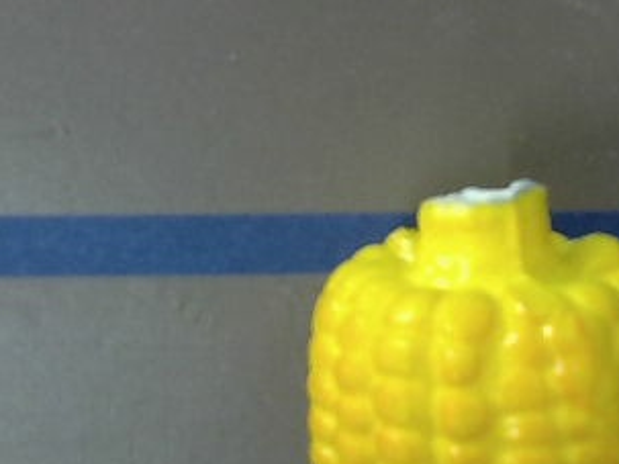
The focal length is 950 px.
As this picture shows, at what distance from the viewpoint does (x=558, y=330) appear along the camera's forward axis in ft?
0.35

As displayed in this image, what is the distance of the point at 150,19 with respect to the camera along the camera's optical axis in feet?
0.48

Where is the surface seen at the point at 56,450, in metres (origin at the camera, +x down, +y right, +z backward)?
(0.036, -0.042, -0.162)

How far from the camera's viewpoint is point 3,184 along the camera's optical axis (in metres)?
0.15

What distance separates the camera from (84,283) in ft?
0.51

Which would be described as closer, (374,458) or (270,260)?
(374,458)

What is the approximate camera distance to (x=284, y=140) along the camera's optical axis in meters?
0.15

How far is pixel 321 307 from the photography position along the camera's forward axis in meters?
0.12

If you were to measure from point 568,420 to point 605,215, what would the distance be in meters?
0.05

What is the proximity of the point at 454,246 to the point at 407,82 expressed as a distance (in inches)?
1.45

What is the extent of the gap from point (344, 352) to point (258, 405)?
0.04 m

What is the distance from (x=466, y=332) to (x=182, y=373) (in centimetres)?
6.3

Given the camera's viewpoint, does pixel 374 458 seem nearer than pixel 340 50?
Yes

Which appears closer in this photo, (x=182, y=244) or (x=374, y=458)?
(x=374, y=458)

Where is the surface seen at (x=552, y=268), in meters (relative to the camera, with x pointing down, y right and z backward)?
(0.005, 0.030, -0.116)

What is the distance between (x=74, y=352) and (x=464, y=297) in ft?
0.24

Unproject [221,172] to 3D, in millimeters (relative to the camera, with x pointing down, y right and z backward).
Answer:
(-9, -13, -149)

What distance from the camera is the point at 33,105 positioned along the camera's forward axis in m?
0.15

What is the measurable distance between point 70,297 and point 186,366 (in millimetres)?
21

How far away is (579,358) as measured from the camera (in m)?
0.11

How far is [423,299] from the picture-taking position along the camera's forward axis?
0.11 metres
